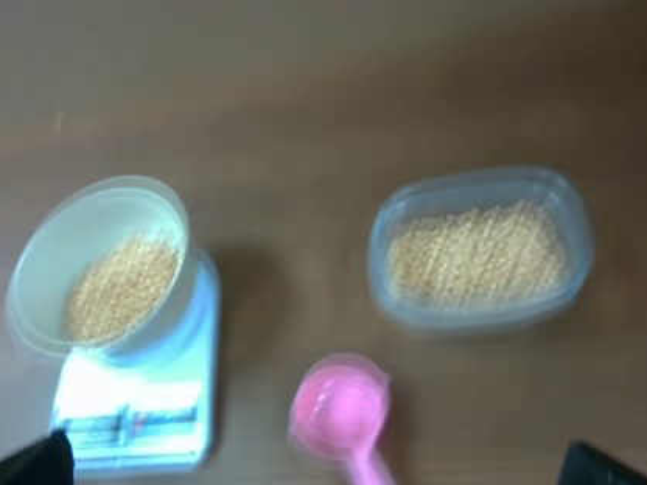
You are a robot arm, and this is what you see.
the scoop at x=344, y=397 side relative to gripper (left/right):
right
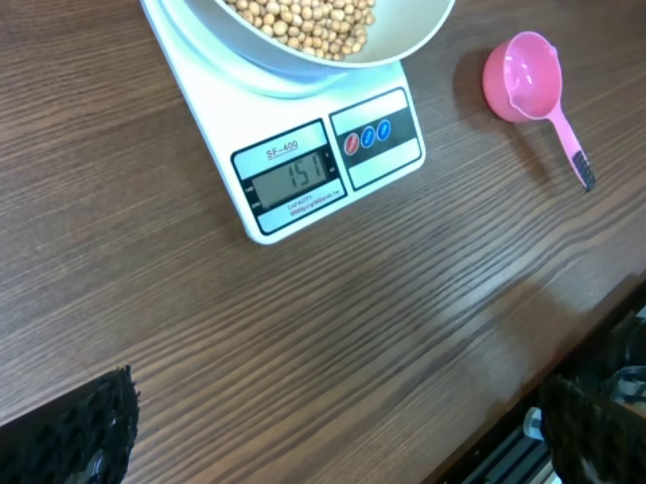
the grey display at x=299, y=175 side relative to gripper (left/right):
left
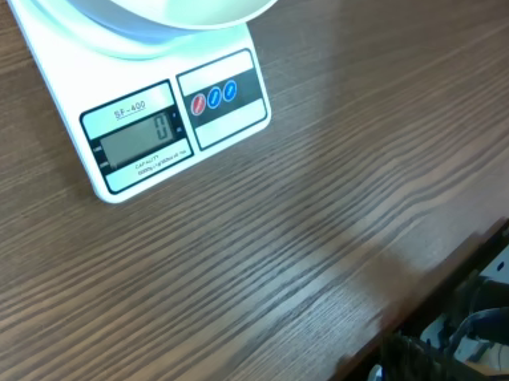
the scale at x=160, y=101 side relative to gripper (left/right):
left
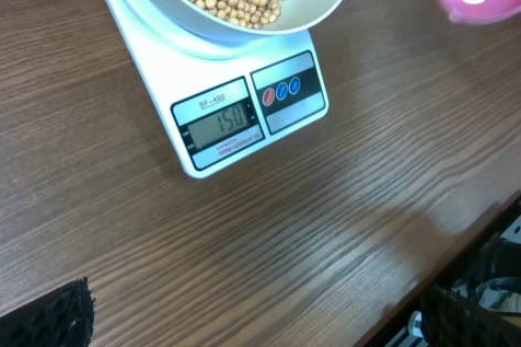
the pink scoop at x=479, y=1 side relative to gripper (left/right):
right
